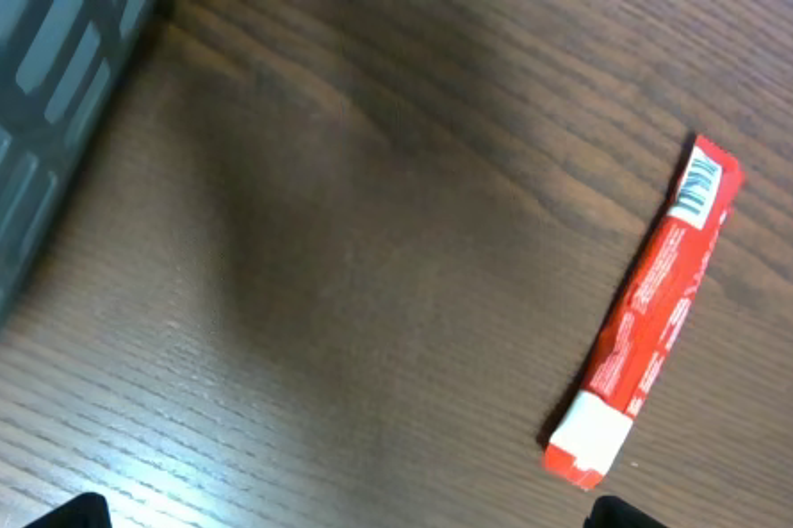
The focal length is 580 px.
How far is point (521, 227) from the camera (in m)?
0.240
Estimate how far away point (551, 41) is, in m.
0.243
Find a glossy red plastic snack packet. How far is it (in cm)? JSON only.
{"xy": [649, 311], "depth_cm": 23.6}
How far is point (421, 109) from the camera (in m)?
0.234
